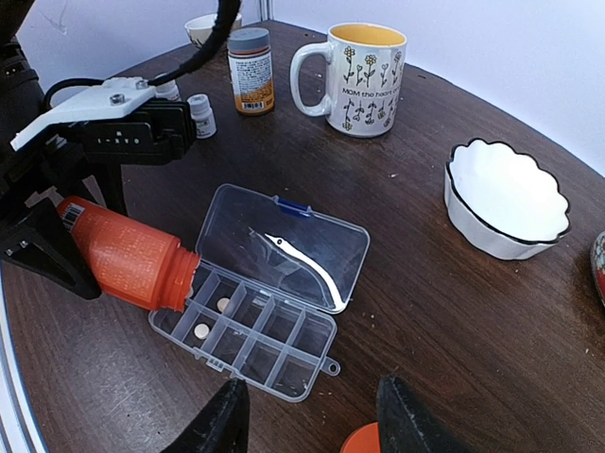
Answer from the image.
> Consider two statements: the flowered mug is to the right of the orange bottle at column 139, row 263, and the flowered mug is to the left of the orange bottle at column 139, row 263. Which statement fails, the second claim or the first claim?
the second claim
> Pulling a blind down over this picture from the top, which disappears first: the flowered mug or the orange cap at column 364, row 441?
the flowered mug
> To make the orange bottle at column 139, row 263 bump the flowered mug by a sideways shove, should the shove go rightward or leftward, as the camera sees it?
rightward
> To stretch a string straight from the camera to one object, which needs the longer string, the flowered mug or the orange cap at column 364, row 441?
the flowered mug
